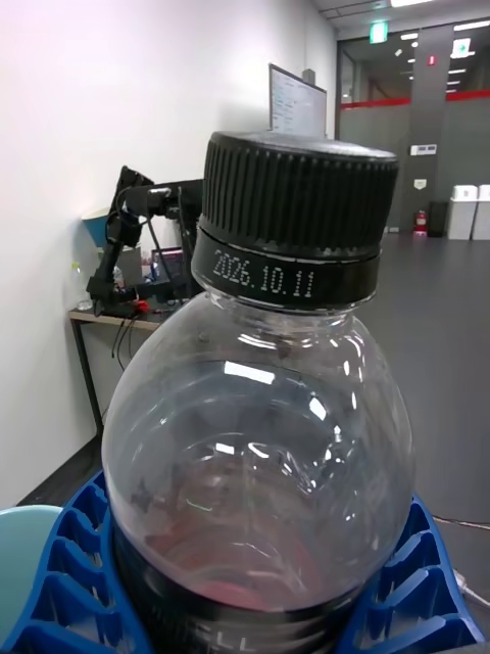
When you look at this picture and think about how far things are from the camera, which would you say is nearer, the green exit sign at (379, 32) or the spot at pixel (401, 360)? spot at pixel (401, 360)
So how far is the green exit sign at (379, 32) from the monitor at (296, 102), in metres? 3.00
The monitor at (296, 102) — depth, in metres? 3.26
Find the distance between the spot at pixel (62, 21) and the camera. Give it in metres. 1.54
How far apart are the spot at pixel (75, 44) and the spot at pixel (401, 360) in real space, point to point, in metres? 2.39
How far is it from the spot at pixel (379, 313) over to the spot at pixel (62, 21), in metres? 2.76
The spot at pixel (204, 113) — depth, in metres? 2.55
